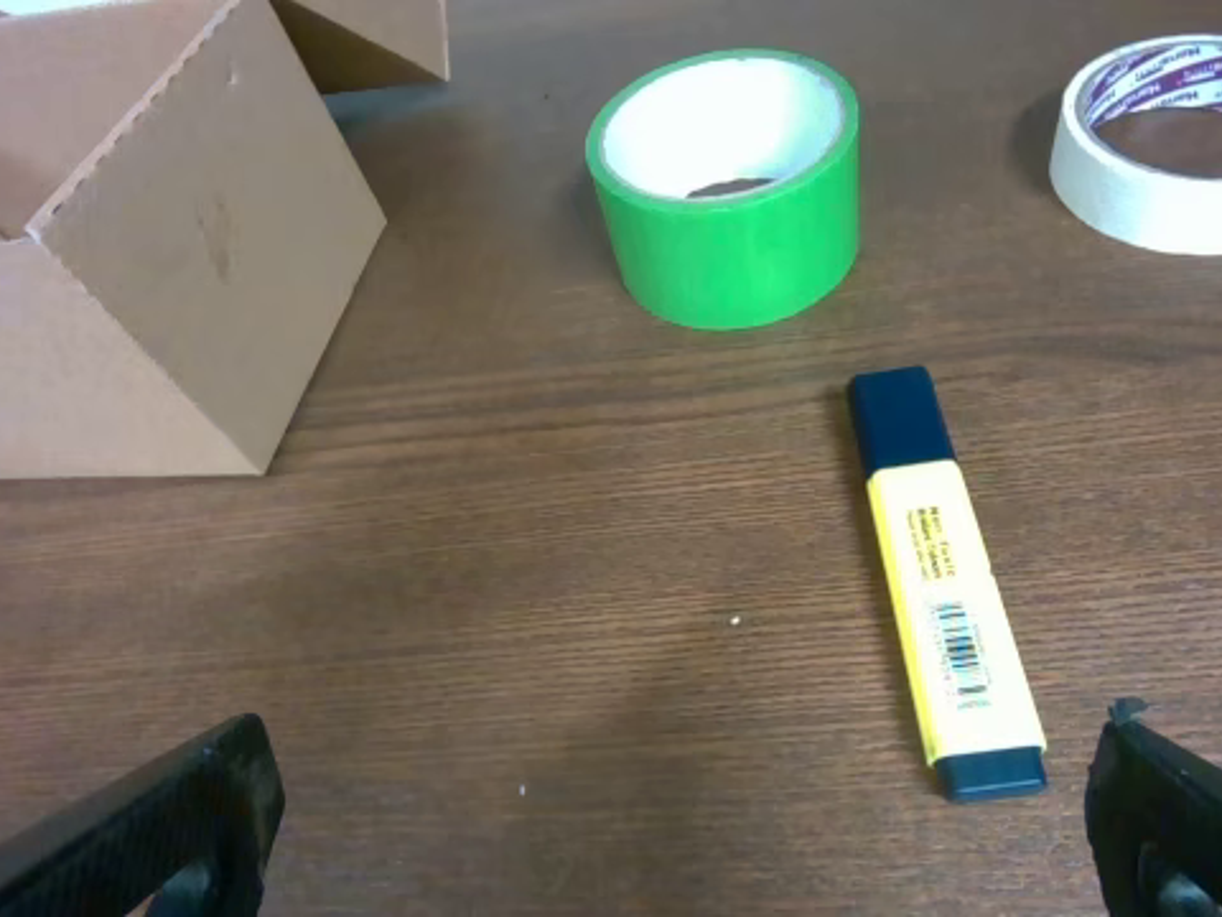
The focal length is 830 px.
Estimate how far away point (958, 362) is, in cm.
25.9
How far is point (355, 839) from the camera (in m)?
0.203
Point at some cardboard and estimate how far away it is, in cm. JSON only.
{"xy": [128, 217], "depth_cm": 22.4}
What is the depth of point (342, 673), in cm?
23.1
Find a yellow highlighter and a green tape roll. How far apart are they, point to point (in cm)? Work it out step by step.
Yellow highlighter: at (966, 678), depth: about 18.7 cm
Green tape roll: at (724, 138), depth: about 30.8 cm
Gap across the image: about 17.6 cm
Depth gap = 30.8 - 18.7 = 12.1 cm
Distance = sqrt(gap across the image^2 + depth gap^2) = sqrt(17.6^2 + 12.1^2) = 21.4 cm
